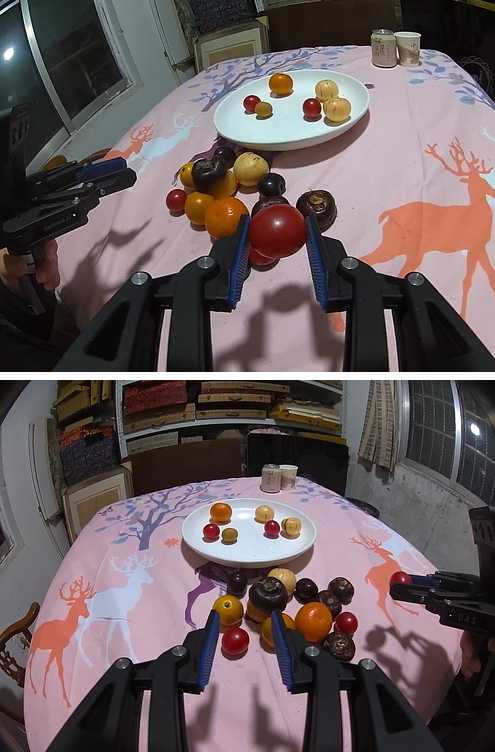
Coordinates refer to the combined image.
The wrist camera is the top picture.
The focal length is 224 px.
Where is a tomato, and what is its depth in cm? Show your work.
Pixel: (277, 235)
Endpoints: (270, 205), (284, 257)
Apparent size = sqrt((284 - 270)^2 + (257 - 205)^2) = 54 px
Real size: about 2.8 cm
Distance from the camera = focal length * real size / apparent size = 224 * 2.8 / 54 = 11.6 cm
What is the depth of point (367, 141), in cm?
28.6
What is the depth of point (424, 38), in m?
0.922
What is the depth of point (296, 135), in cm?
32.1
